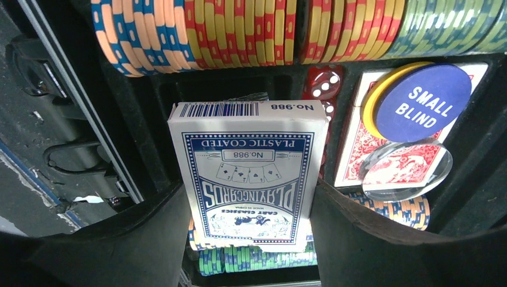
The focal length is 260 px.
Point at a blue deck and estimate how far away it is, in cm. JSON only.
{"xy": [248, 143], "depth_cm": 10.9}
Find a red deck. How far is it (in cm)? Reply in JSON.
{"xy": [352, 149], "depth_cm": 16.3}
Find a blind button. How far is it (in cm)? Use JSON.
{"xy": [424, 102], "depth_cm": 13.2}
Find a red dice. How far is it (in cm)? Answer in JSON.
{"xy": [324, 82], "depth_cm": 13.1}
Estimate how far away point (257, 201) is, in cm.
12.9
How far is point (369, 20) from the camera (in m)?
0.091
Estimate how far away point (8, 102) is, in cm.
15.8
